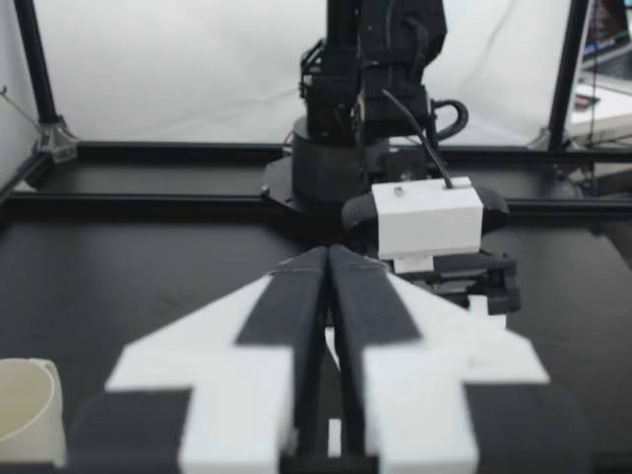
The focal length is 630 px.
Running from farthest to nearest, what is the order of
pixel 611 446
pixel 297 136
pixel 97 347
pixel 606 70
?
1. pixel 606 70
2. pixel 297 136
3. pixel 97 347
4. pixel 611 446

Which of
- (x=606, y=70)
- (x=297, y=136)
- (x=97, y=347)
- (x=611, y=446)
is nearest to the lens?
(x=611, y=446)

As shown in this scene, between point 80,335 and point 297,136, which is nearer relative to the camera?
point 80,335

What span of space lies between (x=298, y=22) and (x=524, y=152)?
1.208 feet

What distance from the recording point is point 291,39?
89.4cm

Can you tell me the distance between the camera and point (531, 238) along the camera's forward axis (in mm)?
718

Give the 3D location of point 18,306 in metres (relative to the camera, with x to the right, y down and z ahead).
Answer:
(-0.308, 0.071, 0.611)

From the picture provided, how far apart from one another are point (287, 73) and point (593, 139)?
0.494 metres

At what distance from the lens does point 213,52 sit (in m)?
0.905

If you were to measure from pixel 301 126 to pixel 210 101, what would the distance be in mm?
257

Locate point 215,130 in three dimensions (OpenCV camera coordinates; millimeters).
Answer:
(-183, -158, 967)

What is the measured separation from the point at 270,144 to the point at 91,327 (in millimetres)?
412

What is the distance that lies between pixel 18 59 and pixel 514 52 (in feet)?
2.208

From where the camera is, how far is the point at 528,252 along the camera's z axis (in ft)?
2.278

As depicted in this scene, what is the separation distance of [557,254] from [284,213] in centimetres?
31.5

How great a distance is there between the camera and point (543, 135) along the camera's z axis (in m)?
0.918

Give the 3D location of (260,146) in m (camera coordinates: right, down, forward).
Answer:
(-0.107, -0.125, 0.902)

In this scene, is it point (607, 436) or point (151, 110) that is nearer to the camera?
point (607, 436)

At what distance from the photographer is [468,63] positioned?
2.972ft

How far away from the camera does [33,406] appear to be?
17.07 inches

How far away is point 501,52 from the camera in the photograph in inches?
35.16

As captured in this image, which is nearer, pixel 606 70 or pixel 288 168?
pixel 288 168

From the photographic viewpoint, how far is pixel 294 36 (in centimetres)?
89.2
